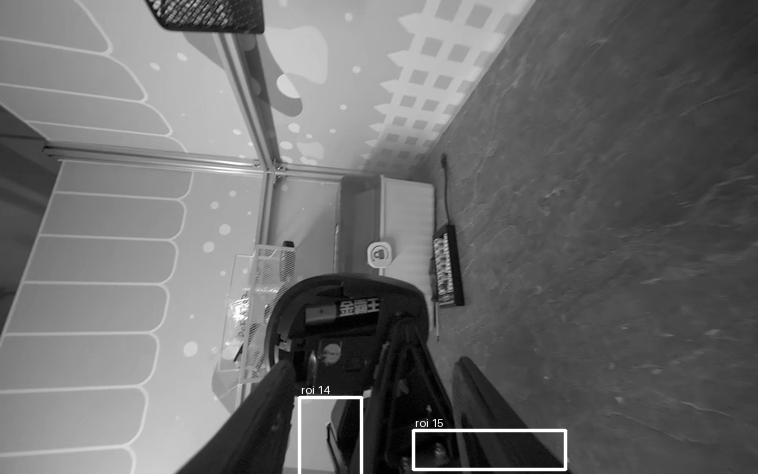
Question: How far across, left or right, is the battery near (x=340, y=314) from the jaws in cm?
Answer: 2 centimetres left.

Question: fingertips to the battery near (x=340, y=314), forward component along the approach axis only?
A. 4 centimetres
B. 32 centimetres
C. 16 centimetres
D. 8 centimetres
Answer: A

